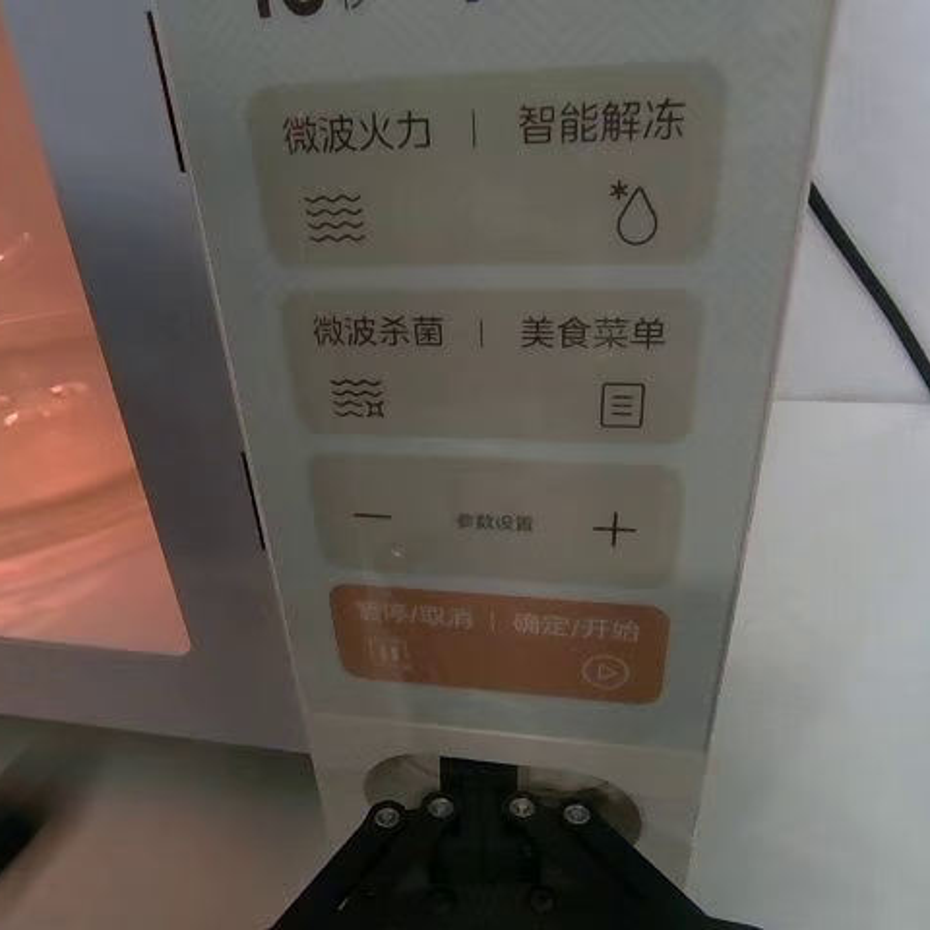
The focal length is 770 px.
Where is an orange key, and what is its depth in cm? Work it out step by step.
Location: (496, 646)
Edges: (333, 633), (666, 656)
Apparent size = √((666 − 333)² + (656 − 633)²) = 334 px
Physical size ≈ 5.8 cm
Depth = focal length × physical size ÷ apparent size = 770 × 5.8 ÷ 334 = 13.4 cm
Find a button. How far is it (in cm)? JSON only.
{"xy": [396, 775], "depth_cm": 14.9}
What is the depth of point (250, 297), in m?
0.11
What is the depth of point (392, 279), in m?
0.11
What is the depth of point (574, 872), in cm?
12.7
